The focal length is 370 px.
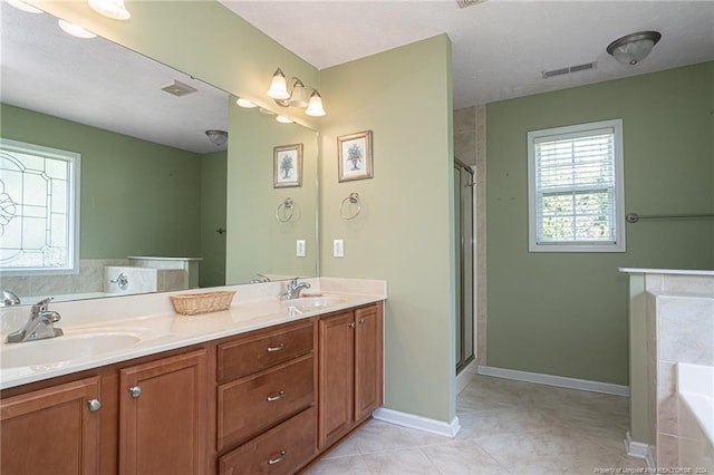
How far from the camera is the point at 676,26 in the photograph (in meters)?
2.25

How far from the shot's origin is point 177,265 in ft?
6.15

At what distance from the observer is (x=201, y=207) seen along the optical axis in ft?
6.59

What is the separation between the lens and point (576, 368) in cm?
304

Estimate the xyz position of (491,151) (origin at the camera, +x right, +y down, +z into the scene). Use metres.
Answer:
(1.25, -0.80, 3.42)

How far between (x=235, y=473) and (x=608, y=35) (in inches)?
124

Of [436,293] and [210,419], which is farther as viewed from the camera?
[436,293]

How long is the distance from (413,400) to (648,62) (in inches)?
116

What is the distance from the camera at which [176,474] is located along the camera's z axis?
1232 millimetres

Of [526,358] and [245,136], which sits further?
[526,358]

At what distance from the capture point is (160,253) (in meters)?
1.81

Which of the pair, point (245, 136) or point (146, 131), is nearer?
point (146, 131)

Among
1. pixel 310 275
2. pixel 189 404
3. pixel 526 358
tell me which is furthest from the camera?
pixel 526 358

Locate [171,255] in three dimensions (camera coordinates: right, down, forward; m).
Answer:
(-0.93, 0.09, 1.86)

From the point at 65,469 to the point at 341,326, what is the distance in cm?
129

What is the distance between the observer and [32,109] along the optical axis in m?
1.37

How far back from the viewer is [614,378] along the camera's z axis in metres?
2.90

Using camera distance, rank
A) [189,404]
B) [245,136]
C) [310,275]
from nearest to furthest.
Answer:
[189,404] → [245,136] → [310,275]

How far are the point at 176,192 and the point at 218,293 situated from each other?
562mm

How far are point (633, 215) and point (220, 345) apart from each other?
3.06 m

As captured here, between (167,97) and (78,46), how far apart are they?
0.40 metres

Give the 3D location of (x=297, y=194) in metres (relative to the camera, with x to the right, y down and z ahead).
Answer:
(-0.42, -0.30, 2.59)

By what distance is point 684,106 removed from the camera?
8.94 ft
